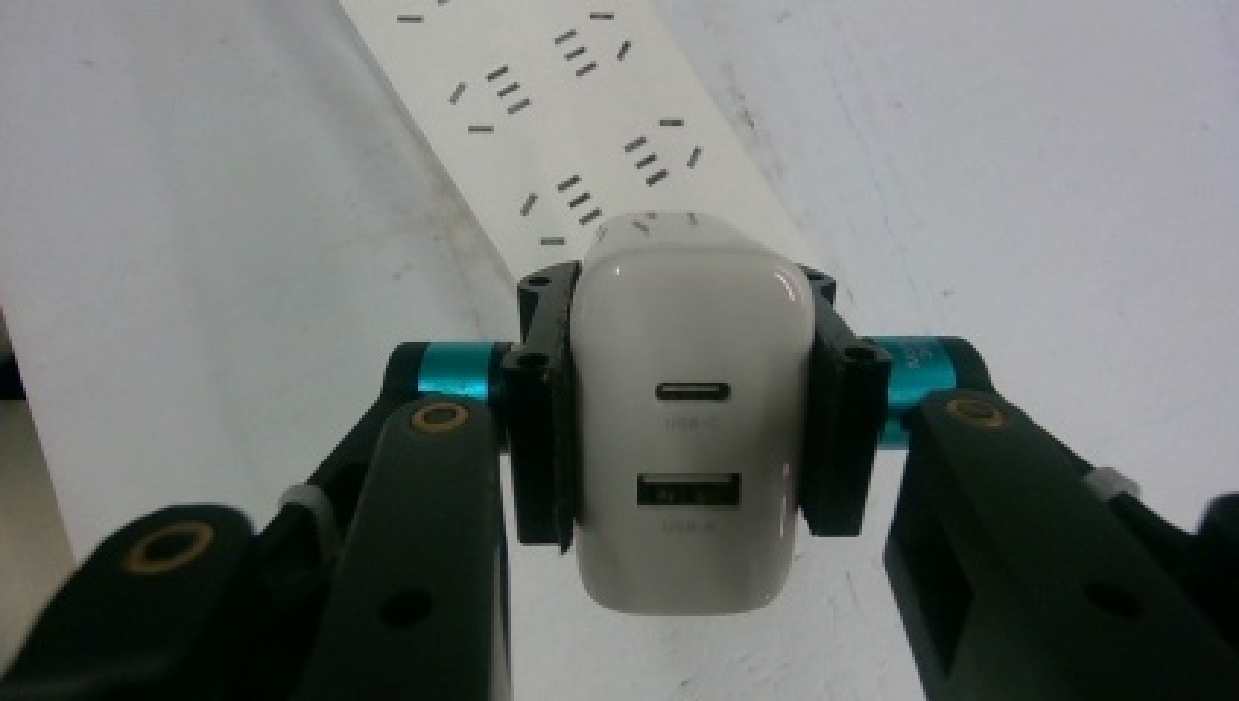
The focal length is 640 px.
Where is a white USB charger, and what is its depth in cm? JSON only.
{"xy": [685, 410], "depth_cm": 9.2}
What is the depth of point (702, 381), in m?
0.090
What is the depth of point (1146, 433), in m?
0.247
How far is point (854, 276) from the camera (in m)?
0.239
